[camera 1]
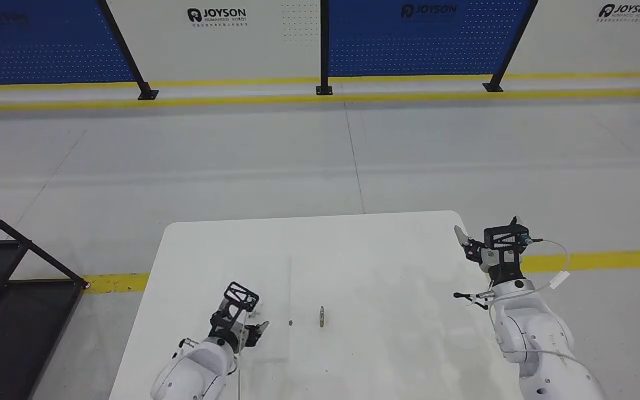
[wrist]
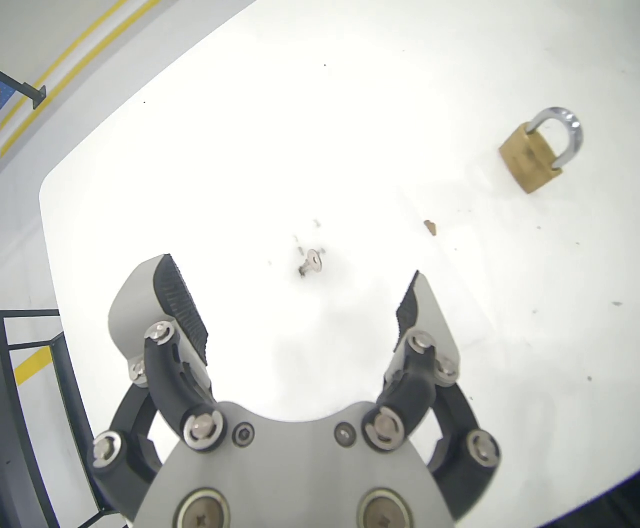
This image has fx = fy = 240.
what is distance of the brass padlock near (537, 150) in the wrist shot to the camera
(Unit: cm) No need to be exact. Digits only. 16
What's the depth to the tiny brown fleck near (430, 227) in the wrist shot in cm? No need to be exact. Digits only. 20
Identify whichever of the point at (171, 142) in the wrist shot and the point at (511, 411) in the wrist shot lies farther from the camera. point at (171, 142) in the wrist shot
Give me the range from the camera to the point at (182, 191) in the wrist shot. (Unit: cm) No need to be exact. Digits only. 26
